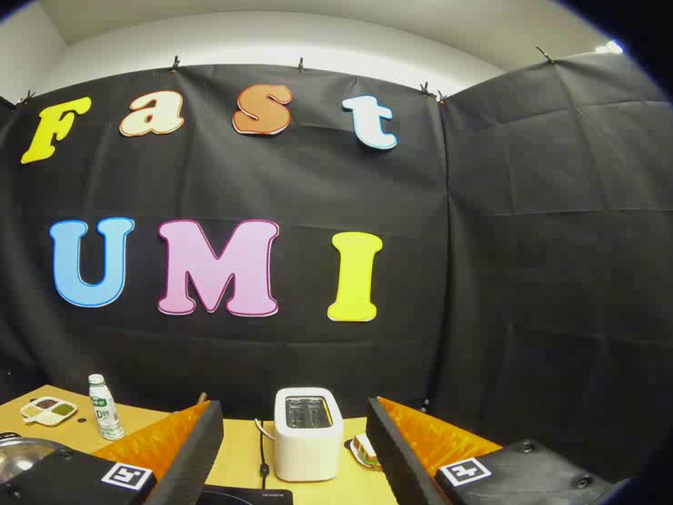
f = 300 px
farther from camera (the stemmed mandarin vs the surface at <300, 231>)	Stemmed mandarin not visible
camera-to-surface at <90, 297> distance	653 millimetres
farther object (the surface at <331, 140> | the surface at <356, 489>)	The surface at <331, 140>
